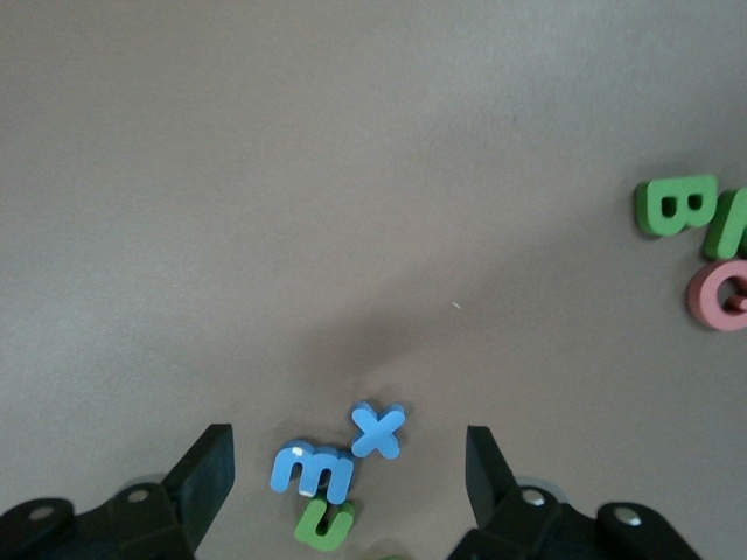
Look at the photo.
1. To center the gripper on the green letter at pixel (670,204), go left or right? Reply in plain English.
Confirmed: right.
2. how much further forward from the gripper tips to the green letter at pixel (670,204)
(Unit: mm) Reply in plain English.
I'd say 45 millimeters.
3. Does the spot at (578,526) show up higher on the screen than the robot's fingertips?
No.
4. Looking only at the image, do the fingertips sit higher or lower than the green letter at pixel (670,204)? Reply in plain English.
The fingertips are lower in the image.
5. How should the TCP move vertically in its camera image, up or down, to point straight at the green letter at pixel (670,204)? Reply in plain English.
Up, in its own frame.
